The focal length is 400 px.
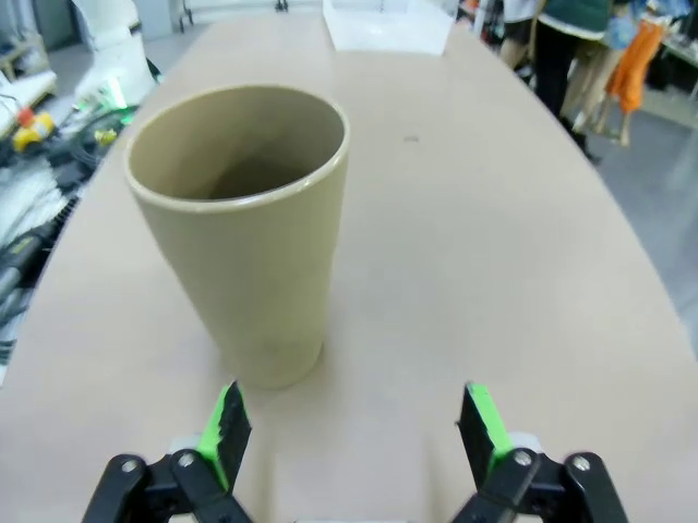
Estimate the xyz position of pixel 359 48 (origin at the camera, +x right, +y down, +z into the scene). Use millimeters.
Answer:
(13, -382, 590)

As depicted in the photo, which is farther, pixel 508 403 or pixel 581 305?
pixel 581 305

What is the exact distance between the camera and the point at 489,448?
0.097 m

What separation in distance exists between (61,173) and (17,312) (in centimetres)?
30.1

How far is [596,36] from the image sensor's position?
1287 millimetres

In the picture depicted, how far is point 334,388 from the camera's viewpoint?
239 mm

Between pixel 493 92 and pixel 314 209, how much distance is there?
527mm

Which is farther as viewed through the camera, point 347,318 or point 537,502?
point 347,318

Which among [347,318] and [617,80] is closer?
[347,318]

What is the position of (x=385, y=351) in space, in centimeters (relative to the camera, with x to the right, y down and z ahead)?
(2.2, 5.0, 25.7)

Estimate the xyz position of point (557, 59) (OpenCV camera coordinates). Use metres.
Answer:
(0.966, -1.016, 1.484)

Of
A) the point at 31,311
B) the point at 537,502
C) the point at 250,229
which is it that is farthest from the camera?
the point at 31,311

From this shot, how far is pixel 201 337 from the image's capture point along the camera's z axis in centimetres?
25.5

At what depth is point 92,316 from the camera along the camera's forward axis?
25.7 cm

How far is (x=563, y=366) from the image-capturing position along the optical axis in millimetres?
254

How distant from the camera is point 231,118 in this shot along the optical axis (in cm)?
16.6

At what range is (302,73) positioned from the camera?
0.524 metres

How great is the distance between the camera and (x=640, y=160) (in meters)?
2.193

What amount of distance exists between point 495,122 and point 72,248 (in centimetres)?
50.3

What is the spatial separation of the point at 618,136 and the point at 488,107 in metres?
2.569

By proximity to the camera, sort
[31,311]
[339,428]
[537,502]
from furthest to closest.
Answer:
[31,311]
[339,428]
[537,502]

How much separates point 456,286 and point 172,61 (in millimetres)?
3139

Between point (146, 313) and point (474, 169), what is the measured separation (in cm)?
33.7
